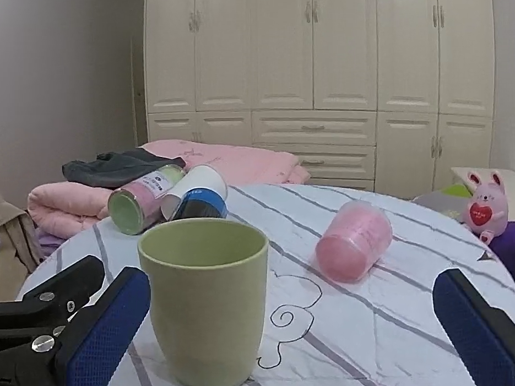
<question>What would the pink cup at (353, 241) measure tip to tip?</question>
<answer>around 8.9 centimeters</answer>
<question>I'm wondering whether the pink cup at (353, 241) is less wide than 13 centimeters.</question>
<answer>yes</answer>
